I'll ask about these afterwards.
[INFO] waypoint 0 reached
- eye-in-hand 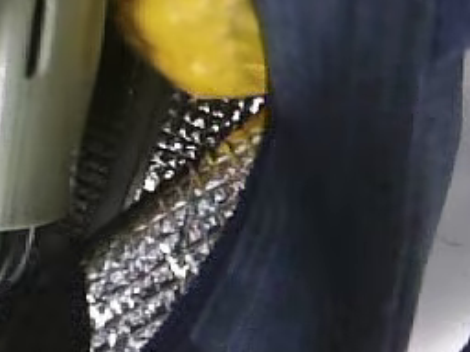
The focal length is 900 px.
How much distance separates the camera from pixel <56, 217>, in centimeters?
21.1 cm.

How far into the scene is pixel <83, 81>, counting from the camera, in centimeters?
20.6 cm.

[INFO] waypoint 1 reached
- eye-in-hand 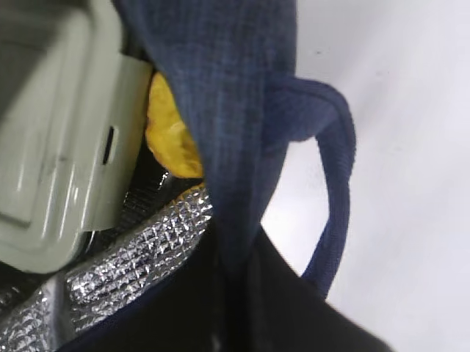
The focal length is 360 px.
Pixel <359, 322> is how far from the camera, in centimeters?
30.8 cm.

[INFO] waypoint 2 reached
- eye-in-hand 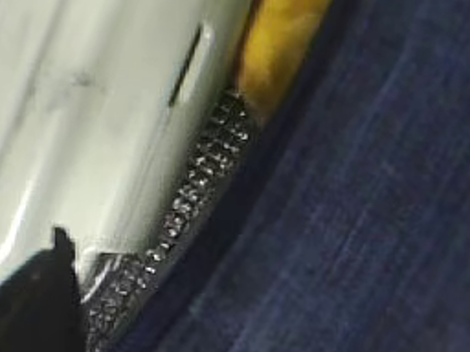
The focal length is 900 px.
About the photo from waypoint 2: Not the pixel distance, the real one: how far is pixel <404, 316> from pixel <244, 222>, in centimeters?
2.5 cm.

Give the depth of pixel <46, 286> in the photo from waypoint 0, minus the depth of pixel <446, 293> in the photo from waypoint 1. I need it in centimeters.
-19.4 cm.

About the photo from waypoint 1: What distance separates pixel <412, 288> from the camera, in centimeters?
30.3 cm.

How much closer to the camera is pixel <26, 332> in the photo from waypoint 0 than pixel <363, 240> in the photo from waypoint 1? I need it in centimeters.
20.1 cm.

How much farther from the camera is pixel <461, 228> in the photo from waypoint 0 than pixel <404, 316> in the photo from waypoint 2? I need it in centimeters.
13.0 cm.

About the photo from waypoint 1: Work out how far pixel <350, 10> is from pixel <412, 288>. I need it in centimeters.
23.1 cm.

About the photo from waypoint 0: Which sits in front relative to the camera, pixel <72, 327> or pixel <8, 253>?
Pixel <72, 327>.

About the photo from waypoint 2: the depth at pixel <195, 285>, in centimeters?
12.6 cm.

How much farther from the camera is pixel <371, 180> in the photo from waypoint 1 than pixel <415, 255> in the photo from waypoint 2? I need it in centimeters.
17.8 cm.

